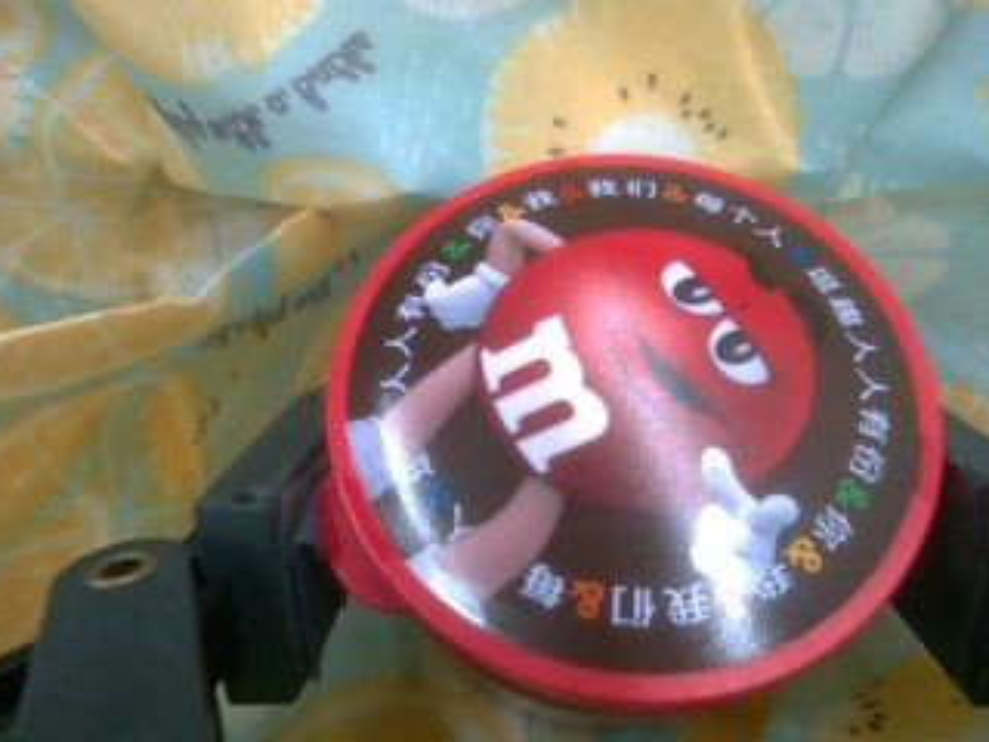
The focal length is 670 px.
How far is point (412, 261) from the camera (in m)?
0.072
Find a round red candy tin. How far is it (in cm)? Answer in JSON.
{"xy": [635, 425], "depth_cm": 6.3}
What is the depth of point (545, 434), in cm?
6.3
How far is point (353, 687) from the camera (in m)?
0.126
